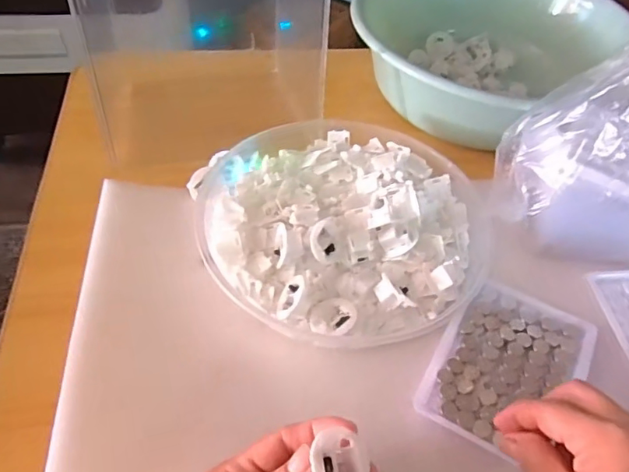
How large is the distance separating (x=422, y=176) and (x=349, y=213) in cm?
8.0

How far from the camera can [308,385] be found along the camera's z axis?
36.9 cm

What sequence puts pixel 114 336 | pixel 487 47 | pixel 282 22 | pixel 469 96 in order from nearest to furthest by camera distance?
1. pixel 114 336
2. pixel 469 96
3. pixel 282 22
4. pixel 487 47

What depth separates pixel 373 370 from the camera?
0.377 m

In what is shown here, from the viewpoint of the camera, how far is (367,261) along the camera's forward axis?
40.5 centimetres

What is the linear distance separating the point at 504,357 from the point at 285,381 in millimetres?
154

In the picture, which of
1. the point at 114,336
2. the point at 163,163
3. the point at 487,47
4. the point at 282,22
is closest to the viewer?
the point at 114,336

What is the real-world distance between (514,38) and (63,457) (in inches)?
24.76

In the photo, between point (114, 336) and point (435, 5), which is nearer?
point (114, 336)

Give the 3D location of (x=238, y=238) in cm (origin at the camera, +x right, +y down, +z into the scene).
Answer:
(-5.8, 0.2, 40.7)

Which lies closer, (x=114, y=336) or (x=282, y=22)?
(x=114, y=336)

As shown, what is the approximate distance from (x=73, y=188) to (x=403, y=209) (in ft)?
0.989

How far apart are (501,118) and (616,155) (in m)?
0.123

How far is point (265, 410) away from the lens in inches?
14.10

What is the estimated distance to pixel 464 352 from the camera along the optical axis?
37.3 centimetres

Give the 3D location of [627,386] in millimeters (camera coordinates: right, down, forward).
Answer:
(207, 100, 353)

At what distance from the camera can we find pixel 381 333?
37.9 centimetres

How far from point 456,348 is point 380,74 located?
12.31 inches

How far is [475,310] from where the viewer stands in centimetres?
39.7

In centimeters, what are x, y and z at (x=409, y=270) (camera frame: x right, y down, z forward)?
(7.2, 2.6, 40.4)

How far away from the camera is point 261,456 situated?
0.282 metres

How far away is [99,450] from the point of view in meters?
0.315

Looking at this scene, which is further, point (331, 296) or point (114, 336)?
point (331, 296)
